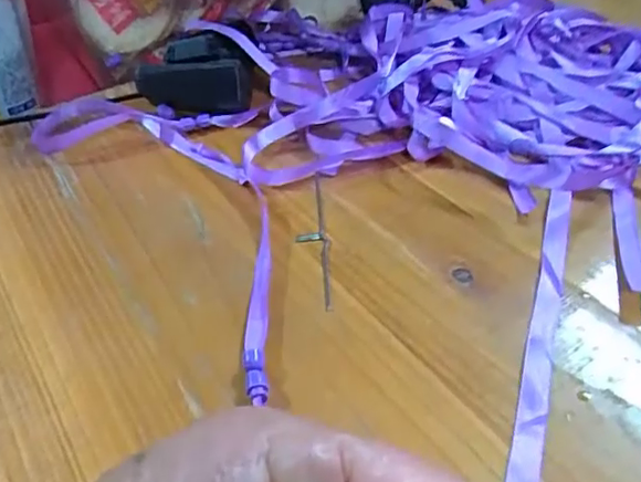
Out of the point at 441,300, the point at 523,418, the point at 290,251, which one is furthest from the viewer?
the point at 290,251

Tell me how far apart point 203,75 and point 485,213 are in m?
0.202

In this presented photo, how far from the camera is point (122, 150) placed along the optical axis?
1.294ft

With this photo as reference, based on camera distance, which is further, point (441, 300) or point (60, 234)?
point (60, 234)

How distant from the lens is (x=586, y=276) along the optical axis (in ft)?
0.922

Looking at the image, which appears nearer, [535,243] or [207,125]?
[535,243]

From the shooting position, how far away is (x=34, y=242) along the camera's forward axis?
329mm

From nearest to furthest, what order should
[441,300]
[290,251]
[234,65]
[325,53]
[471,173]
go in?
[441,300], [290,251], [471,173], [234,65], [325,53]

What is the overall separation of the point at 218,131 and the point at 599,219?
233 mm

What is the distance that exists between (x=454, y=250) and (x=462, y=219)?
27 mm

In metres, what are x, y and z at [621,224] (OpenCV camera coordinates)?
(0.146, -0.008, 0.307)

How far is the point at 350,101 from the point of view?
0.380 m

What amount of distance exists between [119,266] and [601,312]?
0.219 m

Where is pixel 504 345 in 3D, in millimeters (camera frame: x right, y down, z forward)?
(74, 42, 254)

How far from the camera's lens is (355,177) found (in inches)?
13.97

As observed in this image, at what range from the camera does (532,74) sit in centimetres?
39.9

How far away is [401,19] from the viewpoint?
44.9 cm

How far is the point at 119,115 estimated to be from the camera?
0.402m

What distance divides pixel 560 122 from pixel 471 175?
0.060 m

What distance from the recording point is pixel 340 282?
29.0cm

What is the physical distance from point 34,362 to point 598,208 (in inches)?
10.69

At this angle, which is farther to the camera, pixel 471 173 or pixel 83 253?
pixel 471 173

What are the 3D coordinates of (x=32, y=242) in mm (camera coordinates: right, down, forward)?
(-150, 1, 329)
